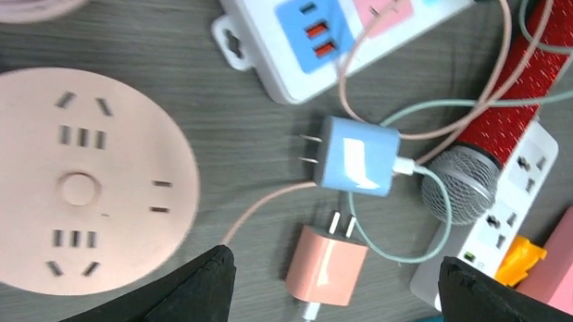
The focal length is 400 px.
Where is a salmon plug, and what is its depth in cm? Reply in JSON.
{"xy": [325, 267], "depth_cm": 24.6}
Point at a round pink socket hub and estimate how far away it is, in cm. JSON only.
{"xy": [63, 179], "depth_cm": 16.9}
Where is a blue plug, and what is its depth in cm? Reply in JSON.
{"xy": [355, 155], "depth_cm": 23.1}
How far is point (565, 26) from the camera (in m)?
0.276
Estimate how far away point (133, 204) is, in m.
0.185
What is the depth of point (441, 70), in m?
0.279
